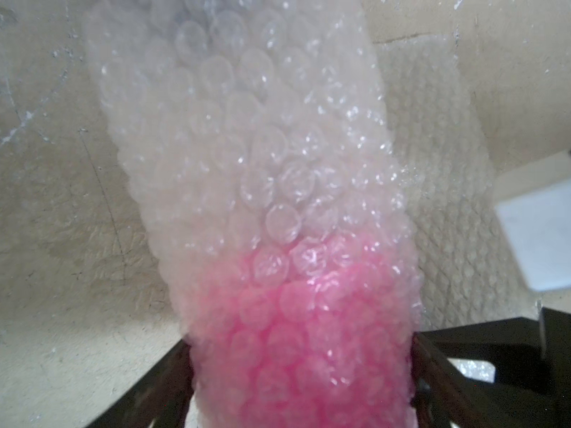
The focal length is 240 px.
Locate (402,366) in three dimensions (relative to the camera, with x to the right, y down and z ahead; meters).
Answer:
(0.041, 0.050, 0.081)

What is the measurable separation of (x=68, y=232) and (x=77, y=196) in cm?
1.9

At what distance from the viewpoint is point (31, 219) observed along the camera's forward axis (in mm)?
137

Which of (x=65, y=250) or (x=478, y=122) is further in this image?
(x=478, y=122)

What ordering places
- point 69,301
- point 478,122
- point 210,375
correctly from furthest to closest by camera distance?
point 478,122
point 69,301
point 210,375

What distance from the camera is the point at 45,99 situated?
0.139 m

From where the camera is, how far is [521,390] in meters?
0.080

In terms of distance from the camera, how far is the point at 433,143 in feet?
0.509

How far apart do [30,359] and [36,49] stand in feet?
0.505

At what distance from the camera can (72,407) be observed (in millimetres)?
136

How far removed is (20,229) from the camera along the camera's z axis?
0.448 feet

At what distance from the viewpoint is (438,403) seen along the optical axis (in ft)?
0.246

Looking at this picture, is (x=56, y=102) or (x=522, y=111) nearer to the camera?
(x=56, y=102)

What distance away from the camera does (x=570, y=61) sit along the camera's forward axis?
167 millimetres

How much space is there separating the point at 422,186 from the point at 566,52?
0.529 feet

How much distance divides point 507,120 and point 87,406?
0.310 meters

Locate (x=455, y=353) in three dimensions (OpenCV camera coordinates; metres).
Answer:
(0.082, 0.063, 0.110)
